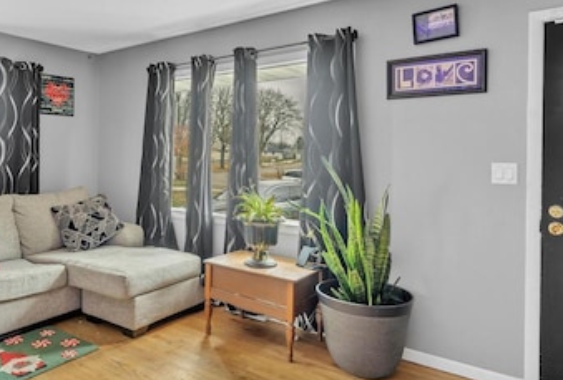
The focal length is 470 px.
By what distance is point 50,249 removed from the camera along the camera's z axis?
373 centimetres

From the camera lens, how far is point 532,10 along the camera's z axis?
8.92 feet

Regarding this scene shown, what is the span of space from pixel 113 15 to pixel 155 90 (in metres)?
0.86

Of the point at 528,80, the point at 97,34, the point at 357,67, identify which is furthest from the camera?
the point at 97,34

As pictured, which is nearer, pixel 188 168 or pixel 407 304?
pixel 407 304

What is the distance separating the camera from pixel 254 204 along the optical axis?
332cm

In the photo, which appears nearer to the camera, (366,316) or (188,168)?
(366,316)

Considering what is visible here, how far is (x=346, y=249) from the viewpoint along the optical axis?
115 inches

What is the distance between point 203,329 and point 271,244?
842 millimetres

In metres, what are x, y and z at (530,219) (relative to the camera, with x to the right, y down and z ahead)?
(1.27, 0.14, 2.78)

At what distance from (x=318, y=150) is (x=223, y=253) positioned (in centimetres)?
124

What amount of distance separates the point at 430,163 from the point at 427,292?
781 millimetres

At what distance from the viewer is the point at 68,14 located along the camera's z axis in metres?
3.28

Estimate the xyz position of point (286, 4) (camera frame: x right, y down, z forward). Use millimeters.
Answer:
(18, -1323, 3311)

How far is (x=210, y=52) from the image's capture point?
3.91 m

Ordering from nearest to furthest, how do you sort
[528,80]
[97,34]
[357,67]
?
[528,80] → [357,67] → [97,34]

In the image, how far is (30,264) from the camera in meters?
3.29

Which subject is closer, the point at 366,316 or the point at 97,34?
the point at 366,316

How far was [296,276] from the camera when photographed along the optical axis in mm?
3074

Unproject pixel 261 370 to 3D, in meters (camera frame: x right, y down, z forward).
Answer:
(-0.14, 1.06, 2.88)

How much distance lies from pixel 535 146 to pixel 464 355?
1242mm

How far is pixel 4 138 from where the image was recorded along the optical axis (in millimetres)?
3692

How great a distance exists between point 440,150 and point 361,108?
0.57m
